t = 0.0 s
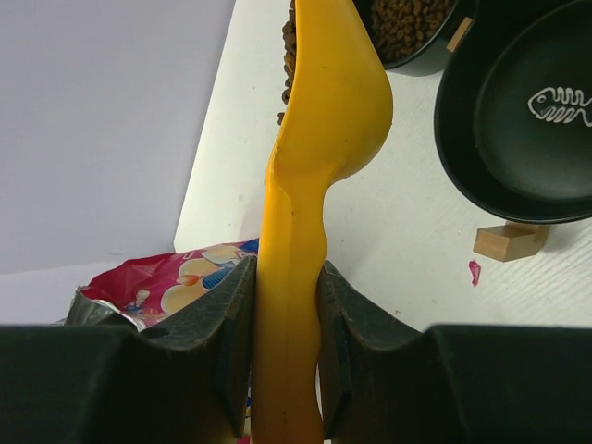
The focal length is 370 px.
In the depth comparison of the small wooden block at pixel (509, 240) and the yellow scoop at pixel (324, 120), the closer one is the yellow scoop.
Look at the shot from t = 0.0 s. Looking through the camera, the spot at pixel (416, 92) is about 30.8 cm away.
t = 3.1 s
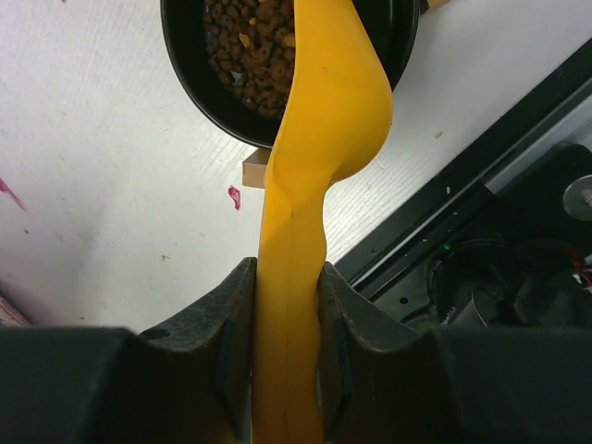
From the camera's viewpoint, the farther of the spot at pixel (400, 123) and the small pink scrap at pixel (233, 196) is the small pink scrap at pixel (233, 196).
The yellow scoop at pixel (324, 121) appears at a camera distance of 12.5 cm.
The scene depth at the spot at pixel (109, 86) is 26.1 cm.
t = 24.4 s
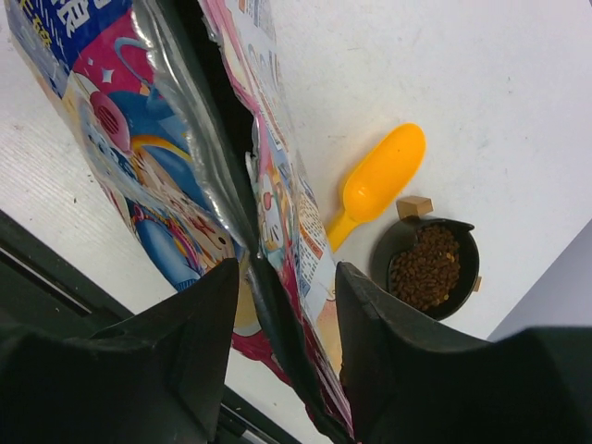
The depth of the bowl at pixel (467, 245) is 44.5 cm.
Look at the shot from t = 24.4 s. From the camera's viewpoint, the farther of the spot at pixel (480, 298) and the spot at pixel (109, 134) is the spot at pixel (480, 298).
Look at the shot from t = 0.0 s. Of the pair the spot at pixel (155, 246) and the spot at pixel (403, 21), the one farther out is the spot at pixel (155, 246).
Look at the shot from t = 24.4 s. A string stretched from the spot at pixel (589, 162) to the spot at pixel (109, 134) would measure 65.5 cm.
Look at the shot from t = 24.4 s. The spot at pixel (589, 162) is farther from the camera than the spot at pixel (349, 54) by 13.8 cm.
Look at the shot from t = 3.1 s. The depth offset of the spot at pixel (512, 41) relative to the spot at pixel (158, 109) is -6.1 cm.
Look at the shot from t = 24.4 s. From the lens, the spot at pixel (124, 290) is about 38.1 cm away.
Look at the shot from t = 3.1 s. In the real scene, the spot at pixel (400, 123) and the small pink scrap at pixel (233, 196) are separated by 13.0 cm, point to point.
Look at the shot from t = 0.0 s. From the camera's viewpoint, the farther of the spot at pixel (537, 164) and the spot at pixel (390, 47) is the spot at pixel (390, 47).
